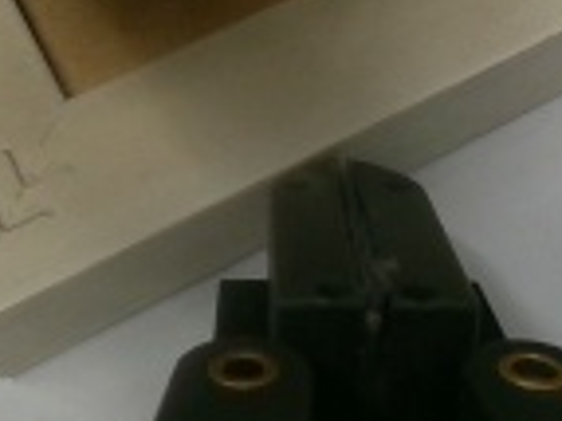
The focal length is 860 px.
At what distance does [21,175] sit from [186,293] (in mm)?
26

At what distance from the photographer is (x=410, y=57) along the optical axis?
111 mm

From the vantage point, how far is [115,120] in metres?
0.108

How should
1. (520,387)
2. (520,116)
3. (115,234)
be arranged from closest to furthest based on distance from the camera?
(520,387)
(115,234)
(520,116)

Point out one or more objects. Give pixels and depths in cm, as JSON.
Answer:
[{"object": "corner joint", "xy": [9, 206], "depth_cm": 10.1}]

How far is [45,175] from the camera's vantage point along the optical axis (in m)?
0.103

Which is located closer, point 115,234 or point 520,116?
point 115,234

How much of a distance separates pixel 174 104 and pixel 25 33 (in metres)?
0.029

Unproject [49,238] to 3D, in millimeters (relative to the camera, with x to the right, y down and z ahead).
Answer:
(-27, 3, 98)

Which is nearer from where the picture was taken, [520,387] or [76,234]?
[520,387]

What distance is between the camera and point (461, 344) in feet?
0.254

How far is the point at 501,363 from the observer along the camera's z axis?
2.90 inches

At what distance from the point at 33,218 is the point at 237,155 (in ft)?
0.083

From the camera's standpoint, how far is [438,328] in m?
0.077

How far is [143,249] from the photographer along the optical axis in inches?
3.88

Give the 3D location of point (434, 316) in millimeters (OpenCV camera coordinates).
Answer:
(14, 9, 77)

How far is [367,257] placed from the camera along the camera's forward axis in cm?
8.4

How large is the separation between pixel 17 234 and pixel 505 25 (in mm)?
67
